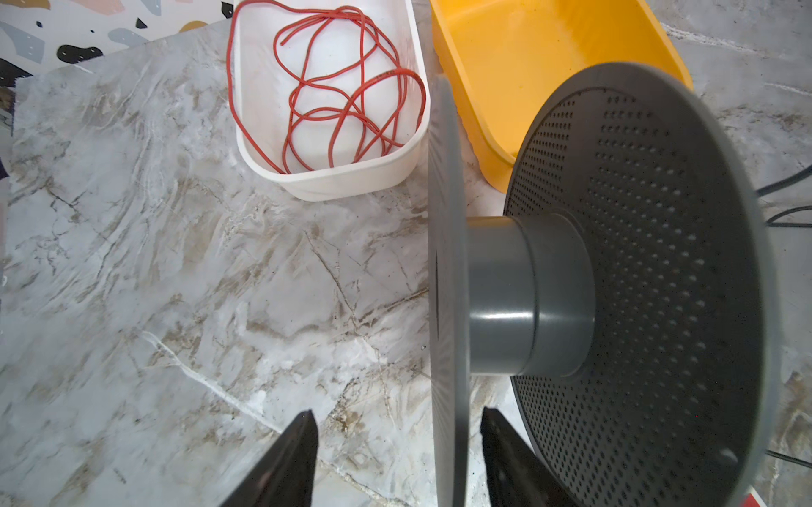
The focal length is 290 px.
Would the gripper have to move left or right to meet the yellow tub located at (511, 48)?
The yellow tub located at (511, 48)? right.

To get the tool pointing straight at the round grey plastic spool located at (672, 405), which way do I go and by how much, in centimetres?
Just 7.4 cm to the right and 2.2 cm up.

In the wrist image, what vertical offset does the yellow tub located at (511, 48) have from the end effector's pointing axis, in centimetres?
Just 14.7 cm up.

Advance the TCP 20 cm along its approach direction: would it remain short of the yellow tub located at (511, 48)? Yes or no?
Yes

